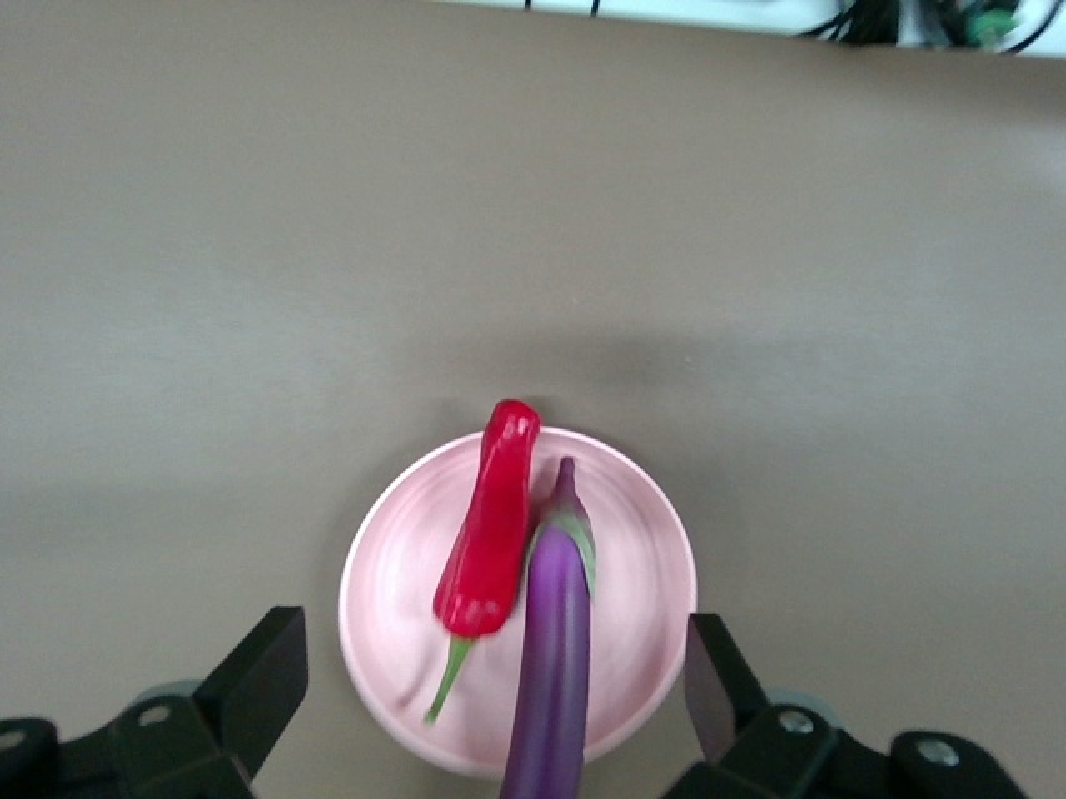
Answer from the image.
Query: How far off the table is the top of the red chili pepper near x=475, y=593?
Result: around 5.0 centimetres
